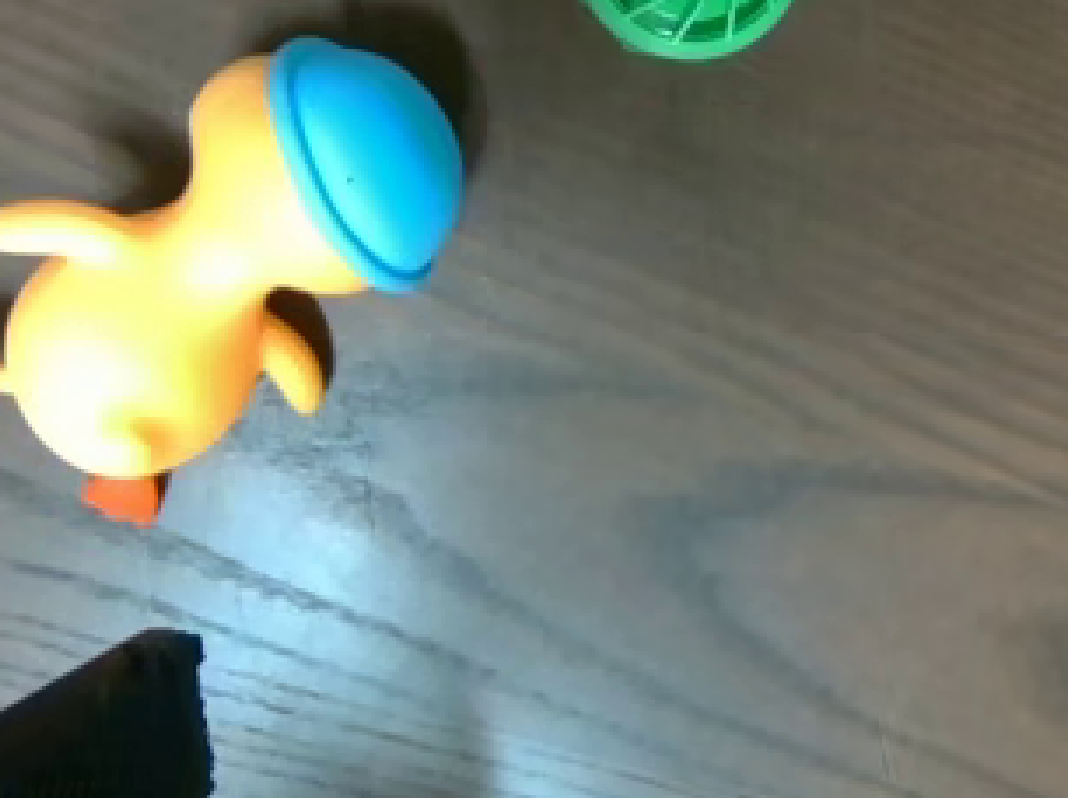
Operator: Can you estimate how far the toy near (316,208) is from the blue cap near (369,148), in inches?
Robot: 0.6 inches
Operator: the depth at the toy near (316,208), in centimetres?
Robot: 21.3 centimetres
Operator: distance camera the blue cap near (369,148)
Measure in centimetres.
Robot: 21.6 centimetres
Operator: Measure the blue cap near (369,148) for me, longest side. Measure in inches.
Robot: 2.0 inches
